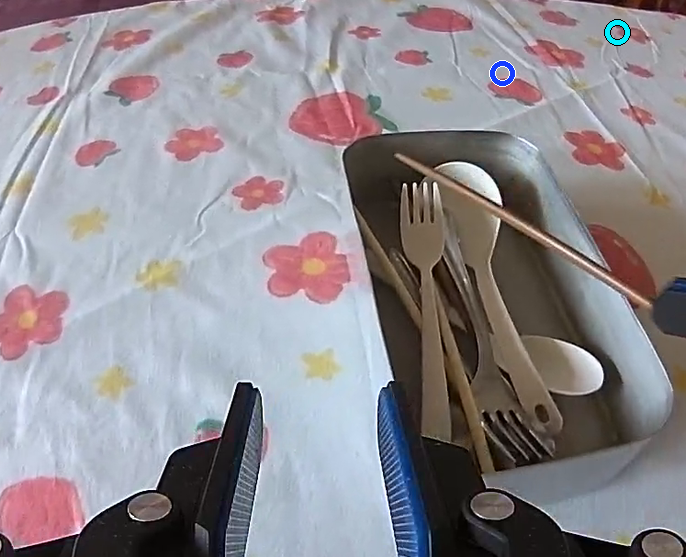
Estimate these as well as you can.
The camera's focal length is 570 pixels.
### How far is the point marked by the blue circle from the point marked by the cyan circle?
25.0 centimeters.

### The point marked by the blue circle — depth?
49.7 centimeters.

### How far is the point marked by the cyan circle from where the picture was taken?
60.4 centimeters.

